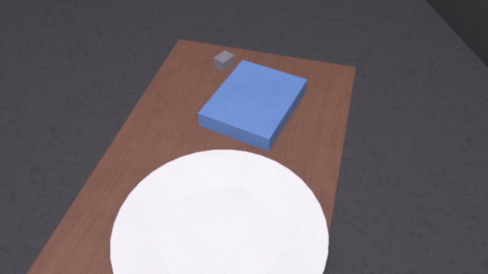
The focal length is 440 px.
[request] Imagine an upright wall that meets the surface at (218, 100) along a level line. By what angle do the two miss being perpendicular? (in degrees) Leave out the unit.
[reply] 0
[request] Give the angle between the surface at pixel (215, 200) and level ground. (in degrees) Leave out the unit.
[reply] 0
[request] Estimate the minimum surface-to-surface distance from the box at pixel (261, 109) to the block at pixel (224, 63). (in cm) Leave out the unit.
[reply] 3
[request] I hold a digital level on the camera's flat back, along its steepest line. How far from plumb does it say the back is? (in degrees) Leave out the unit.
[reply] 47
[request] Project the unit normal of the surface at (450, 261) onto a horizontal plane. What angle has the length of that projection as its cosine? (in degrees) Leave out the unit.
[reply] 90
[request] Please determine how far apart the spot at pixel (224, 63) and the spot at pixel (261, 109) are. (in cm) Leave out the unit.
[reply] 14
